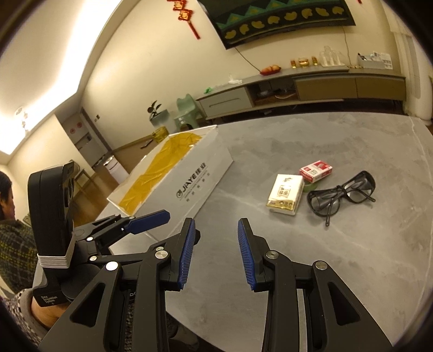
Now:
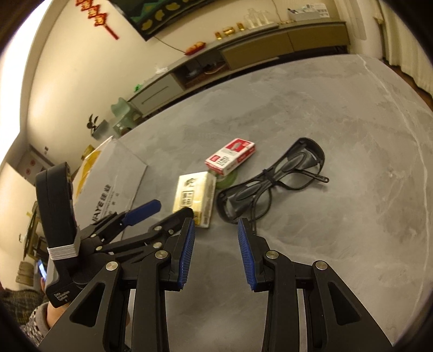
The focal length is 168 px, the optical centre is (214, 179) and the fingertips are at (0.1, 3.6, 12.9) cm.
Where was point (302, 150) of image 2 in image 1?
[363, 178]
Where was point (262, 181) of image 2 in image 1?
[337, 191]
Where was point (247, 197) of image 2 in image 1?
[328, 198]
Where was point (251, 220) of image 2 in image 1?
[327, 214]
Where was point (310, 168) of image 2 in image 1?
[366, 190]
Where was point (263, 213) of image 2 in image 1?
[334, 213]
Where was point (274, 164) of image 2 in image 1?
[345, 183]
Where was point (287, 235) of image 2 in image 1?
[347, 229]
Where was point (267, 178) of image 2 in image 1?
[341, 190]
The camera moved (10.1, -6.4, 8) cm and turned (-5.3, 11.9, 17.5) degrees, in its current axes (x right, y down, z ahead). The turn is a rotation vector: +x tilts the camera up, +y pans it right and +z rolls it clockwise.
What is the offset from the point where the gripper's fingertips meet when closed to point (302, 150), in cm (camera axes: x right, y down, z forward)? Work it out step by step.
Same point in image 1: (363, 178)
Lens distortion: too large to triangulate
Estimated depth ≈ 18.8 cm
Right of the camera ≈ 11.1 cm
Down from the camera ≈ -3.6 cm
From the fingertips = (right, down, depth) − fingertips = (11.1, -3.6, 18.8) − (0.1, 3.6, 12.9) = (11.0, -7.2, 5.9) cm
Is that point where the fingertips would close? no
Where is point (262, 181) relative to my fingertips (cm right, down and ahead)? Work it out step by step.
Same point in image 1: (337, 191)
Lens distortion: too large to triangulate
Estimated depth ≈ 19.6 cm
Right of the camera = (x − centre x) × depth ÷ focal length = (262 − 214) × 19.6 ÷ 168 = 5.6 cm
Down from the camera = (y − centre y) × depth ÷ focal length = (181 − 179) × 19.6 ÷ 168 = 0.2 cm
From the fingertips = (right, down, depth) − fingertips = (5.6, 0.2, 19.6) − (0.1, 3.6, 12.9) = (5.5, -3.4, 6.7) cm
Is that point where the fingertips would close? no
